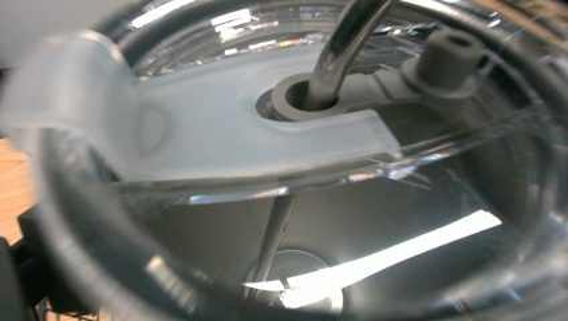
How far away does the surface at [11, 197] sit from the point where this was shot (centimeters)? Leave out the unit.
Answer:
23.2
